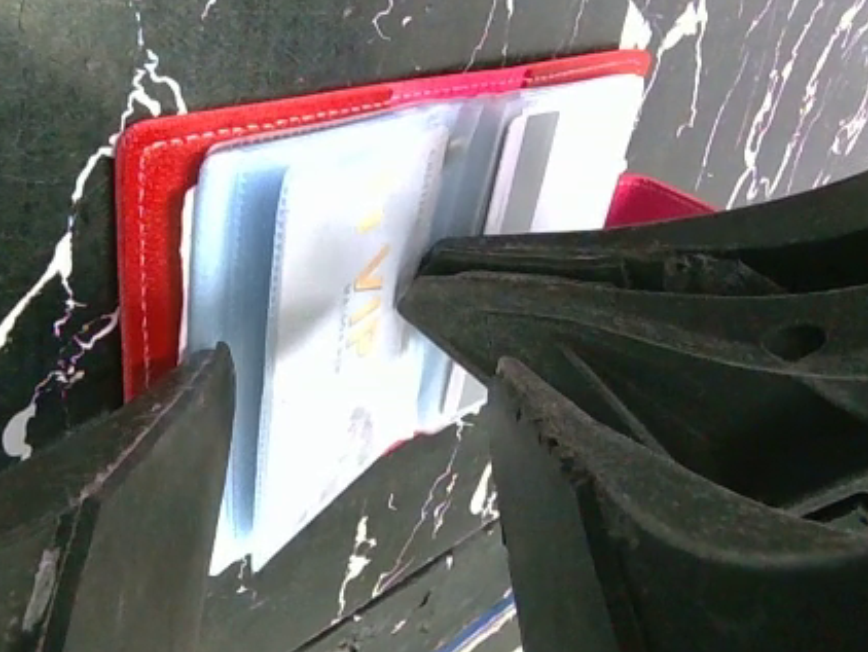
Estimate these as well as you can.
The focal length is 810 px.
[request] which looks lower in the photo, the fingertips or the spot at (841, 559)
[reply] The spot at (841, 559).
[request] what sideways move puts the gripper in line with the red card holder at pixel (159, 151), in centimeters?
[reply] Left by 3.1 centimetres.
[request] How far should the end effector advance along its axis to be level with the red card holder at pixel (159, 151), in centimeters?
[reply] 1.4 centimetres.
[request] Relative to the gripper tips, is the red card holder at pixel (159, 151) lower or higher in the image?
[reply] Higher.
